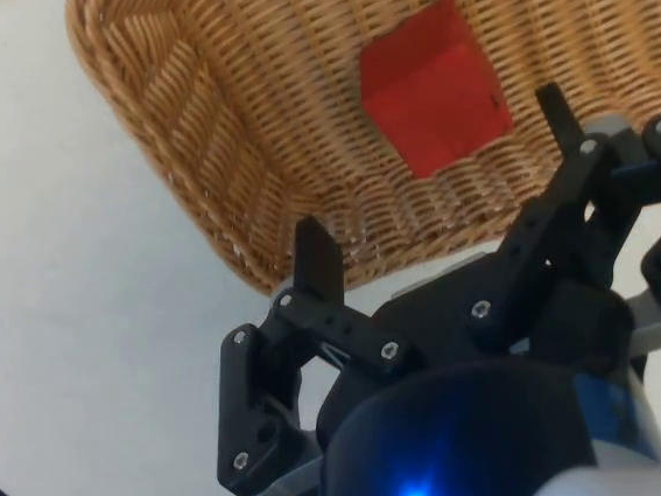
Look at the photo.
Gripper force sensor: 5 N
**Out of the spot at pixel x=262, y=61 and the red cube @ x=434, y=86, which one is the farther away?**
spot at pixel x=262, y=61

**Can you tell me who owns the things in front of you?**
I can't tell who owns them just from looking at the photo.

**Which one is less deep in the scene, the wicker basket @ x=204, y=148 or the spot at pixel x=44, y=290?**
wicker basket @ x=204, y=148

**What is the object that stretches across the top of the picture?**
It's a woven wicker basket.

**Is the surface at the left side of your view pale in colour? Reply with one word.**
Yes

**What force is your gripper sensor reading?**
5 N

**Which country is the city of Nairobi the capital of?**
Nairobi is the capital of Kenya.

